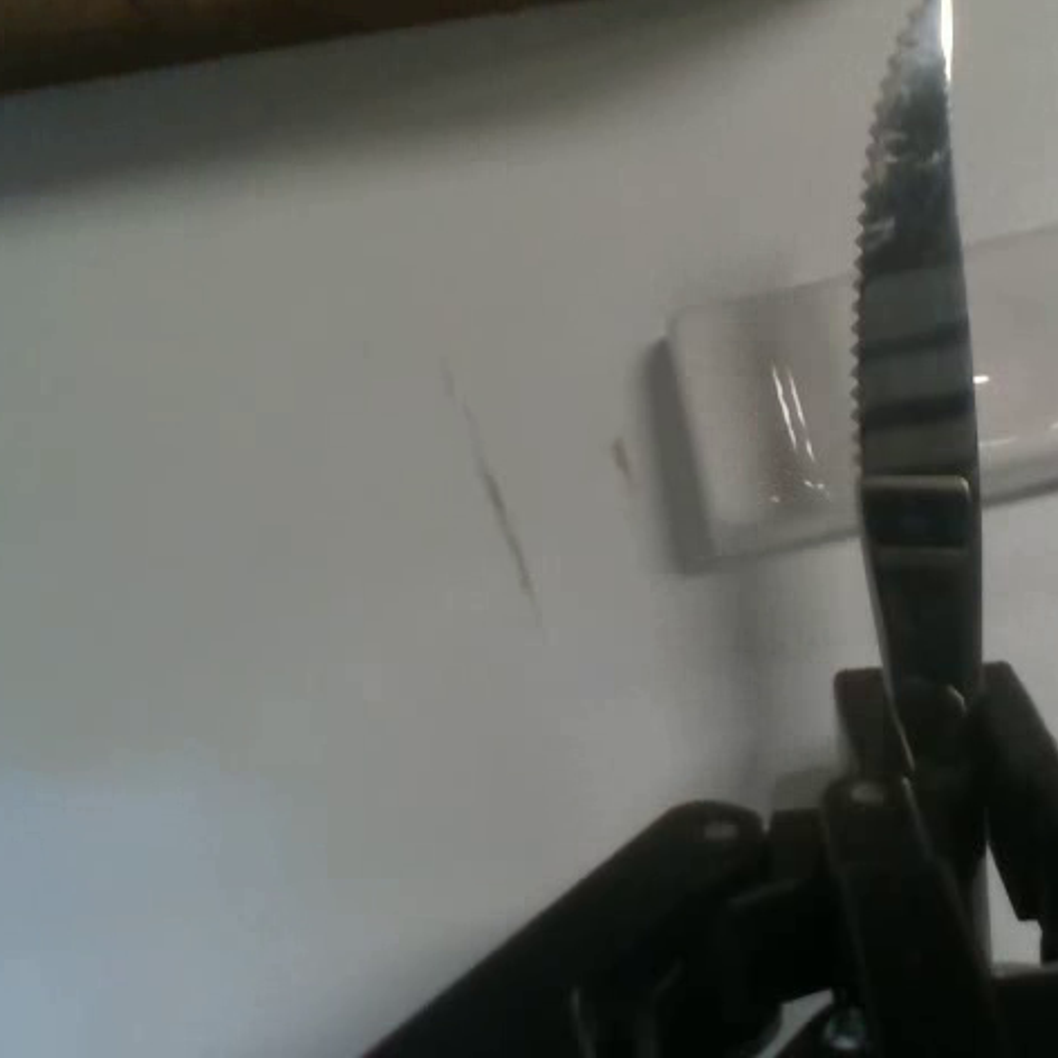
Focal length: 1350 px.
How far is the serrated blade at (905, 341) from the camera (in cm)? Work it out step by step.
Actual size ≈ 1.3 cm
Opposite edges: (856, 343), (968, 340)
Size in pixels = √((968 − 856)² + (343 − 340)²) = 112 px
Depth = focal length × actual size / size in pixels = 1350 × 1.3 / 112 = 15.7 cm
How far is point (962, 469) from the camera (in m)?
0.165
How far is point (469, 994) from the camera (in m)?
0.107
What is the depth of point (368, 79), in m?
0.258
